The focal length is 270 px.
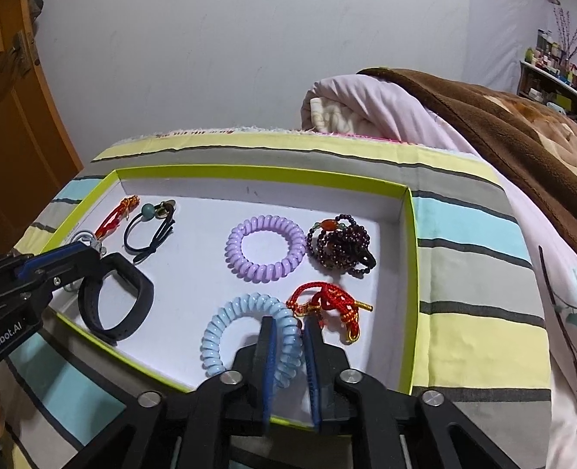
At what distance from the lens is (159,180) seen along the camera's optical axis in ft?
0.737

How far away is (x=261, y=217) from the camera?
0.187m

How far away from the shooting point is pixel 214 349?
4.93 inches

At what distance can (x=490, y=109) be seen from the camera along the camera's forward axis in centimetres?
37.7

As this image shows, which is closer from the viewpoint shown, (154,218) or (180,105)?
(154,218)

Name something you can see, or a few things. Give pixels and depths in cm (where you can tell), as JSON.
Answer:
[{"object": "wristband", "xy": [117, 302], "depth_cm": 15.4}, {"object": "light-blue coil hair tie", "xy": [241, 311]}, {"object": "red knotted cord", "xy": [329, 306]}, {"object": "purple coil tie", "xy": [266, 247]}, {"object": "dark bead bracelet", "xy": [342, 245]}]

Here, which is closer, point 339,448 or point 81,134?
point 339,448

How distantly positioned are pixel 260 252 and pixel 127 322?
9.7 cm

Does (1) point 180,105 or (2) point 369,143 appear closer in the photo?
(2) point 369,143

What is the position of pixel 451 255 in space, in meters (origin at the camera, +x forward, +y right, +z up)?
(0.156, 0.110, -0.012)

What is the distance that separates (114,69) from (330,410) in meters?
1.291

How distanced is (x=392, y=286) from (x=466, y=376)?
0.228 ft

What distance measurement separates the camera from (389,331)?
0.419 ft

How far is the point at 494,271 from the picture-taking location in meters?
0.142

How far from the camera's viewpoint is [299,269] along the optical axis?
162mm

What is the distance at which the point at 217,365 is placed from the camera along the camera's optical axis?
118mm

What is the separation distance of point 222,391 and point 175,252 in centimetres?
13.8

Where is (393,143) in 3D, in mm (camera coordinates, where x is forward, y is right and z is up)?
(265, 114, 102)
